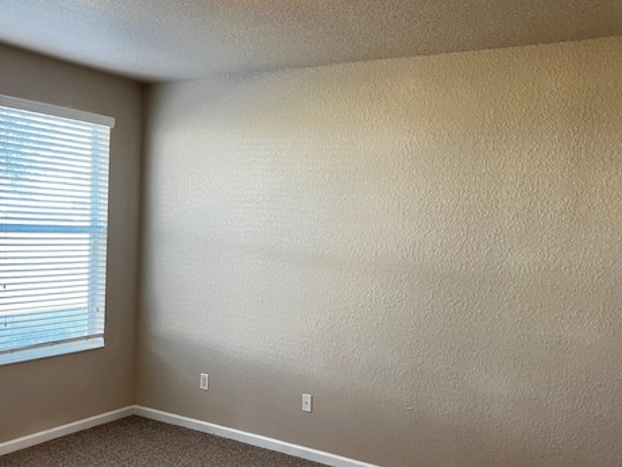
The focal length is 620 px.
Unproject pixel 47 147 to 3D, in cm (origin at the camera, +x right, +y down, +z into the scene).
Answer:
(-164, -53, 384)

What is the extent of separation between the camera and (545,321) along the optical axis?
3100 mm

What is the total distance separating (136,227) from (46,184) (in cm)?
80

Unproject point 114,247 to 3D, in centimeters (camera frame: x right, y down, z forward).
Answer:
(-139, 10, 431)

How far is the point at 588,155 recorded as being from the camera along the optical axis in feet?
9.85

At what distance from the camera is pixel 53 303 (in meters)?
3.93

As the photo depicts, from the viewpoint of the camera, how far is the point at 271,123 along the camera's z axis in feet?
12.9

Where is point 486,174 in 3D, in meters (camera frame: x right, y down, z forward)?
(0.91, -0.30, 3.25)

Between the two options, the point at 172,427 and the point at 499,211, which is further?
the point at 172,427

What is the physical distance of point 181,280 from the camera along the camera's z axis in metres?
4.31

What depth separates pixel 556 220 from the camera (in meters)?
3.07

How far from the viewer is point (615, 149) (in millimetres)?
2945

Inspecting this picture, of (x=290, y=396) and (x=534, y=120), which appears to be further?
(x=290, y=396)

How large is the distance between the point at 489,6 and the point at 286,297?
2036 millimetres

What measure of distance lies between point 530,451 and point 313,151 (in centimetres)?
205

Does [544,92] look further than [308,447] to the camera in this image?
No

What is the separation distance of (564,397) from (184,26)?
2596 mm

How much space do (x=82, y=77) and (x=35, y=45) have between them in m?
0.51

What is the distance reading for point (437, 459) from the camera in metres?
3.38

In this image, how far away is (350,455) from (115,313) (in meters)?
1.93

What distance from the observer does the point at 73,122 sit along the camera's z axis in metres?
3.99
